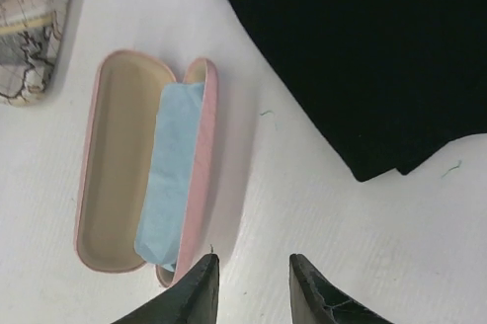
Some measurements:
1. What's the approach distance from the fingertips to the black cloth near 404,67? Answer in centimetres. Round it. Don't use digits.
Fifteen centimetres
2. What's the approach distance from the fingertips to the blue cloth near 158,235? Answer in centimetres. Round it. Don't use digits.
Nine centimetres
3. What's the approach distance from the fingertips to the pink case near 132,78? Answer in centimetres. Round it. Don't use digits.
Seventeen centimetres
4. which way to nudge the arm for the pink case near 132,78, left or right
Left
